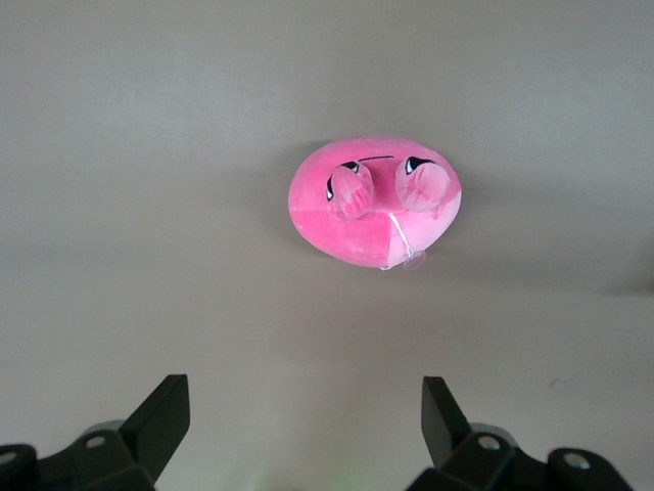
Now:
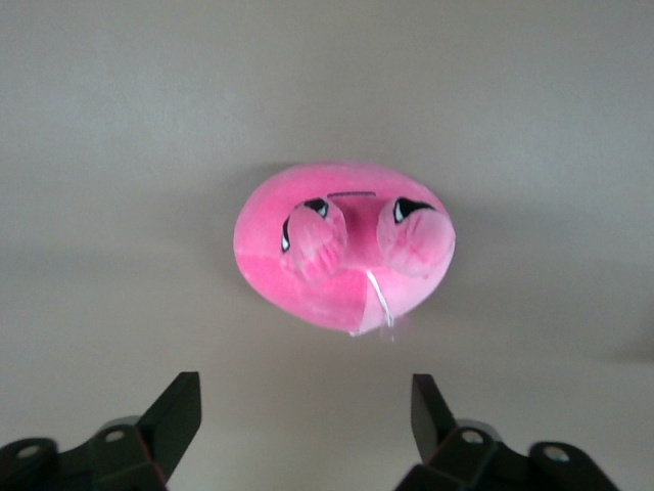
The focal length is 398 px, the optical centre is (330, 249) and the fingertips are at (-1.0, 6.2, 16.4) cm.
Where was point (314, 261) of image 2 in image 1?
[350, 202]
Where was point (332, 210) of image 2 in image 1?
[362, 168]
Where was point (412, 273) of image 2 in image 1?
[420, 209]
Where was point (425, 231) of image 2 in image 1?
[427, 177]
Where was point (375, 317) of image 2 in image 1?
[398, 250]
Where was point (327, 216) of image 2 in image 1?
[358, 172]
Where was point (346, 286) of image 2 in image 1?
[375, 227]
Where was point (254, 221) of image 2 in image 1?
[304, 184]
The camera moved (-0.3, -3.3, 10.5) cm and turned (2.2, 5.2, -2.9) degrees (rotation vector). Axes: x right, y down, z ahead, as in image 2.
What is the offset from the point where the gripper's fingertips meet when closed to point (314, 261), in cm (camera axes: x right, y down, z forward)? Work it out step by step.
Match in image 1: (350, 202)
Lens distortion: small
Without the rotation = (350, 202) rotated by (-2.2, -5.2, 2.9) degrees = (316, 218)
Parallax in y = 218 - 261 = -43 px
Pixels from centre = 218 - 249 = -31 px
Depth = (focal length * move down - pixels from centre * move ahead) / parallax = (398 * (-3.3) - (-31) * 10.5) / (-43) = (-1313.4 - (-325.5)) / (-43) = -987.9 / (-43) = 23.0 cm
Right of the camera = (x - centre x) * depth / focal length = (314 - 330) * 23.0 / 398 = -0.9 cm
Down from the camera = (y - centre y) * depth / focal length = (261 - 249) * 23.0 / 398 = 0.7 cm
Offset = (right, down, depth) - fingertips = (-0.9, 0.7, 23.0) - (-1.0, 6.2, 16.4) = (0.1, -5.5, 6.6) cm
Would closing now pinch that exact spot? no
